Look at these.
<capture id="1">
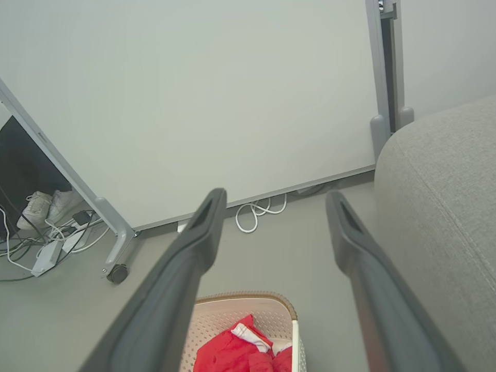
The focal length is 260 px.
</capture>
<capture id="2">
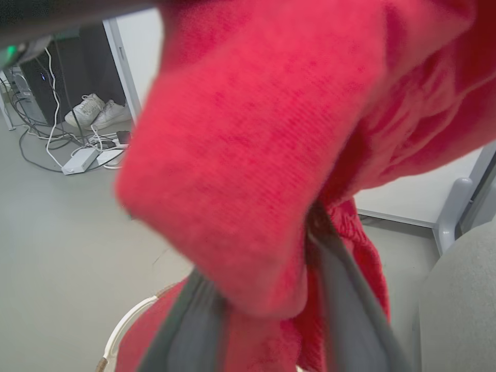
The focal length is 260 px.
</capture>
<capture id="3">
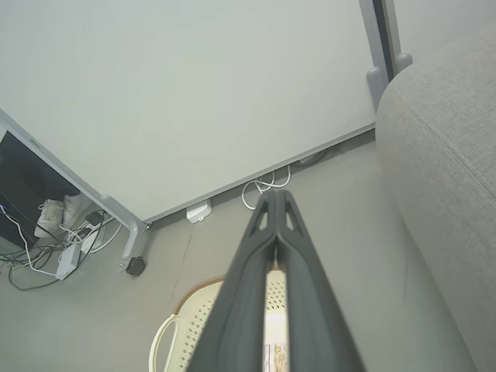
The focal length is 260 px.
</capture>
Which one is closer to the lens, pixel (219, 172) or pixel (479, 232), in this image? Pixel (479, 232)
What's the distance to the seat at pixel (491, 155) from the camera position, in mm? 188 millimeters
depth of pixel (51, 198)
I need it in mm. 1643 millimeters
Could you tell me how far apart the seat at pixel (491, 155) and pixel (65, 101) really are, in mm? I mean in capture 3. 898 millimeters
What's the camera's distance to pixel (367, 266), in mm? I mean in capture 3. 527 millimeters
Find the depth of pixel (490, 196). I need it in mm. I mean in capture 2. 546 millimeters
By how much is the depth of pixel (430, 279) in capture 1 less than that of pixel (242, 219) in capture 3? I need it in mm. 591 millimeters
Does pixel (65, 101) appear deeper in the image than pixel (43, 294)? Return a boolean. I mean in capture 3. False
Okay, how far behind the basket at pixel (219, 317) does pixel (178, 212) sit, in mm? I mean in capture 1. 416 millimeters
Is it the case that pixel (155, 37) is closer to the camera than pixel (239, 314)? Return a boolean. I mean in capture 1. False
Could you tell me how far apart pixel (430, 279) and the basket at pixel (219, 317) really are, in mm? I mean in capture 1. 419 millimeters
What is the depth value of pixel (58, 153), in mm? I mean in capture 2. 1349 millimeters
